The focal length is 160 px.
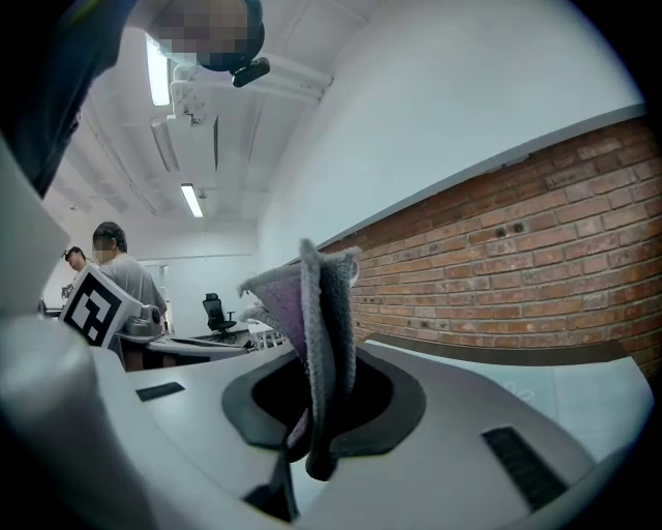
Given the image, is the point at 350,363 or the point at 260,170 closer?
the point at 350,363

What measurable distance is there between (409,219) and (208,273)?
162.20 inches

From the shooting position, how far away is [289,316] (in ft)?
0.247

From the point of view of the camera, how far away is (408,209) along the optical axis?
0.717 meters

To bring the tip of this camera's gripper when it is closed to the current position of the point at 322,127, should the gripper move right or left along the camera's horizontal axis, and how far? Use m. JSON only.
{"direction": "left", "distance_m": 0.063}

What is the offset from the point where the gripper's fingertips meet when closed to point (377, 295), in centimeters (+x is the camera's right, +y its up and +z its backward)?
(29.0, -14.5, -81.2)

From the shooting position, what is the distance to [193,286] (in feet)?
9.606

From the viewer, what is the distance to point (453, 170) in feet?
1.330

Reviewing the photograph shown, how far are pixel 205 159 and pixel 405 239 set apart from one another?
2814 millimetres

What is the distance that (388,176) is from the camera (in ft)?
2.084

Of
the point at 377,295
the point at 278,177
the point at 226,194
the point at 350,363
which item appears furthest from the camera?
the point at 226,194

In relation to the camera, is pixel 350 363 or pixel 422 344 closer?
pixel 350 363

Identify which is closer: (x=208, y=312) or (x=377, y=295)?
(x=377, y=295)

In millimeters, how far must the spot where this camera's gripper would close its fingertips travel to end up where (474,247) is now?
685

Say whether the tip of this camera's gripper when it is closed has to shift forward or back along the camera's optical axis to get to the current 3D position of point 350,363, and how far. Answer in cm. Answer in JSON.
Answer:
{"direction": "back", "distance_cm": 3.3}

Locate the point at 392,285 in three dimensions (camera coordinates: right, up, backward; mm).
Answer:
(342, -122, -824)

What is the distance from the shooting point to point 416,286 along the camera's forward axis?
2.304 feet

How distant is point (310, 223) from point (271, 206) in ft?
5.163

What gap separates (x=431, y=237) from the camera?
62.9 centimetres

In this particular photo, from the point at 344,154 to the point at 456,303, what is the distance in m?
1.011

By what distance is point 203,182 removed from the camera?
2.114 m

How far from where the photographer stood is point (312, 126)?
3.879ft

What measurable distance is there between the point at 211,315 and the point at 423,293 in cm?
371.3

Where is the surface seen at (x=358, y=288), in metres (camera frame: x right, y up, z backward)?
(0.192, -0.174, -1.058)

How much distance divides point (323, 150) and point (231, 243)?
348.9 cm

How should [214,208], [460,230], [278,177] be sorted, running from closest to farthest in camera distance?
[460,230] → [278,177] → [214,208]

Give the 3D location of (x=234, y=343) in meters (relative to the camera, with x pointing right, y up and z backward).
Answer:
(-1.971, -1.640, -2.693)
